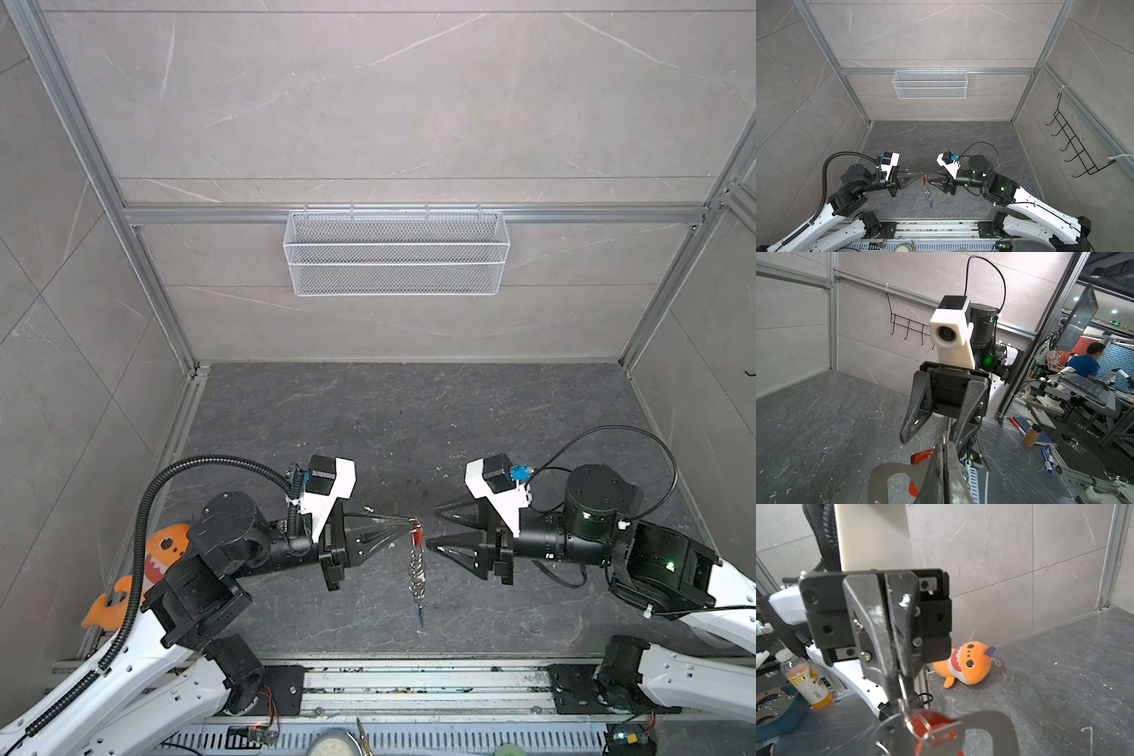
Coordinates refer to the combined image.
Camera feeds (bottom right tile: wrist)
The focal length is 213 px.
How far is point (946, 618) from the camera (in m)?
0.17
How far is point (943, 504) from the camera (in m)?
0.56
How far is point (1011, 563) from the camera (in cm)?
68.2
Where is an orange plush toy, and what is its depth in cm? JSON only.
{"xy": [963, 665], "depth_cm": 58.4}
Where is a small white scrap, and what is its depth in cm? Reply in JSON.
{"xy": [1090, 741], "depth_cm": 43.5}
